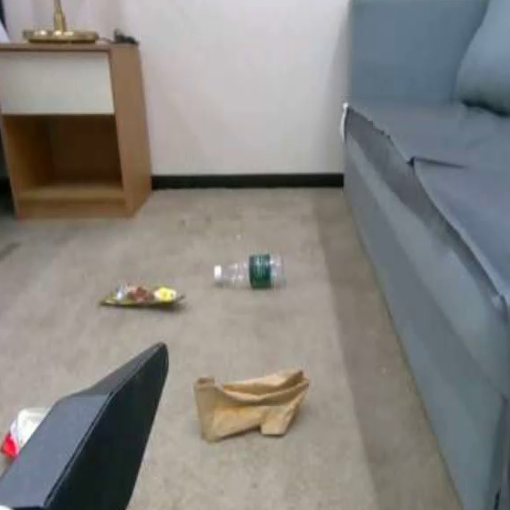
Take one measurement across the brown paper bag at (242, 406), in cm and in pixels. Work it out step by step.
Physical size ≈ 16.9 cm
Endpoints: (197, 410), (302, 401)
Size in the image = √((302 − 197)² + (410 − 401)²) = 105 px
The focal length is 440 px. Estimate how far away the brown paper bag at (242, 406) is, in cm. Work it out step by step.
Depth = focal length × physical size ÷ size in the image = 440 × 16.9 ÷ 105 = 70.8 cm
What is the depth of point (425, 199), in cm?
67.3
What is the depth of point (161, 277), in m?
1.187
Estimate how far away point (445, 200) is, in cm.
61.3
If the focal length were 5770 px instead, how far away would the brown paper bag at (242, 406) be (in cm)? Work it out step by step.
Depth = focal length × physical size ÷ size in the image = 5770 × 16.9 ÷ 105 = 928.7 cm
